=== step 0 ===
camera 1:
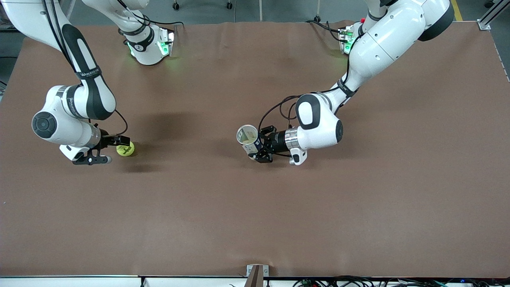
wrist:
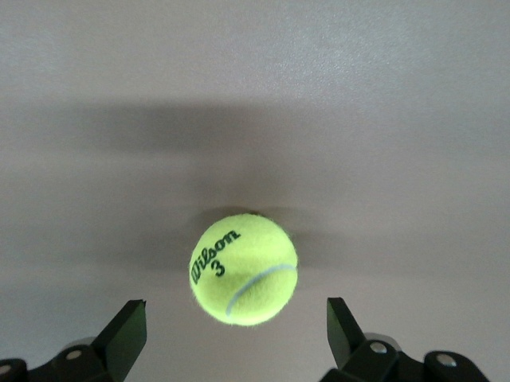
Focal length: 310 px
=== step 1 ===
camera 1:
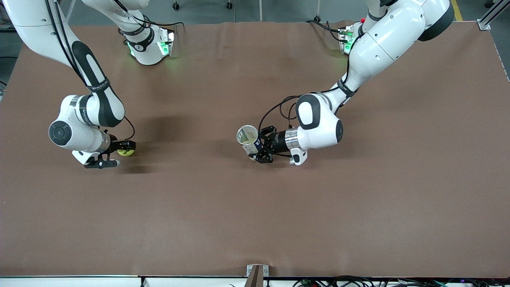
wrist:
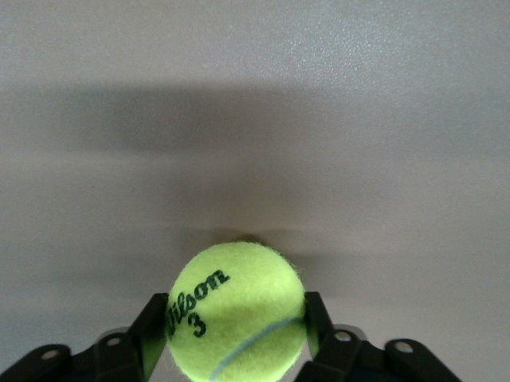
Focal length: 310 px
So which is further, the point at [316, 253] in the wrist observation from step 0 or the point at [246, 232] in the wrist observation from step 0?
point at [316, 253] in the wrist observation from step 0

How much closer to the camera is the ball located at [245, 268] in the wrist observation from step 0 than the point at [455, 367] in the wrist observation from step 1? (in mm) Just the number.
26

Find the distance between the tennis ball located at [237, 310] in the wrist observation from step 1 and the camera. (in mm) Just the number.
121

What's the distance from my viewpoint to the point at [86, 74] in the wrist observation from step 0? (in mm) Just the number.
192

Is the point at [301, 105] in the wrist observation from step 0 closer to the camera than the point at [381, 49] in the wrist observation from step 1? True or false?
False.

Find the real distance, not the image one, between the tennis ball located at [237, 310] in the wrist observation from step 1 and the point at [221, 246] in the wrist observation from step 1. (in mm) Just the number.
32

